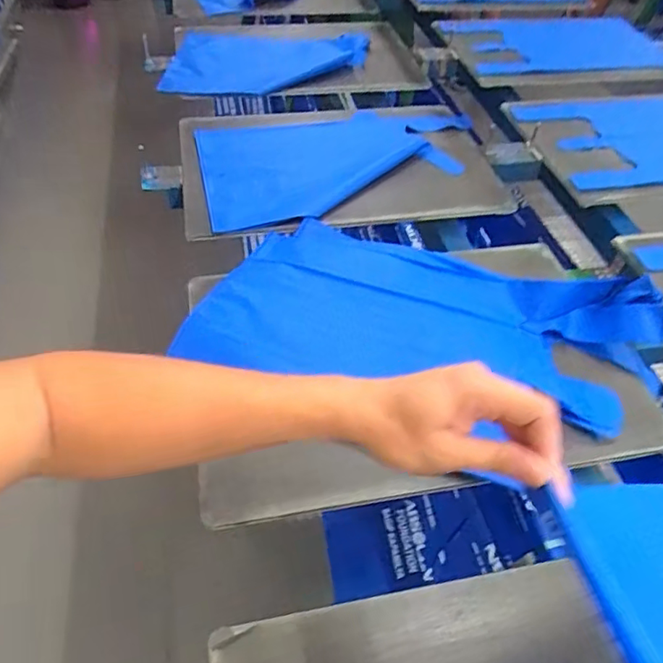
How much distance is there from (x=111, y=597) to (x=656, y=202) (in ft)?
4.157

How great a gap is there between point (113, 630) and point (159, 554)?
0.467 feet

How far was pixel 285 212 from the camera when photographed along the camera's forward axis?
100.9cm

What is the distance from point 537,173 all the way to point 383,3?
3.375 feet

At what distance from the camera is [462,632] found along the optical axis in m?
0.556

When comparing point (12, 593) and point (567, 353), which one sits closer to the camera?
point (567, 353)

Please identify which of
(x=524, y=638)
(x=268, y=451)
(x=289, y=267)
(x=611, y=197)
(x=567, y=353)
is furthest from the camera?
(x=611, y=197)

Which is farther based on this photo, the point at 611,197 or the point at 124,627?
the point at 611,197

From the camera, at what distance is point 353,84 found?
1426mm

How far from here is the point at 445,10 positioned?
5.565ft

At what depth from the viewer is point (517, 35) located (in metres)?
1.513

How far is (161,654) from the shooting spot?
3.283 ft

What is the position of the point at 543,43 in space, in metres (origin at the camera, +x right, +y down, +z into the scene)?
(0.577, -0.785, 1.527)

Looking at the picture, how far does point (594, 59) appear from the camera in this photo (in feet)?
5.100

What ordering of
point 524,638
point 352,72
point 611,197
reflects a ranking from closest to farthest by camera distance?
point 524,638, point 611,197, point 352,72

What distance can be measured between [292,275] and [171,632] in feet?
2.230

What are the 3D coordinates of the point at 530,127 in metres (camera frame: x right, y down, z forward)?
(0.427, -0.437, 1.200)

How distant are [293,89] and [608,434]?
1.075 meters

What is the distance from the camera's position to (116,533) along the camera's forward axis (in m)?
1.006

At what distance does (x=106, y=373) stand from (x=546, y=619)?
0.487m

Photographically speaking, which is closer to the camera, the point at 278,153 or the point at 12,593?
the point at 12,593

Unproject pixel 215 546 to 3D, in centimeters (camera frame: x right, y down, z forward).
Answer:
(-21.5, 39.7, 103.5)

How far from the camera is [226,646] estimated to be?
21.29 inches
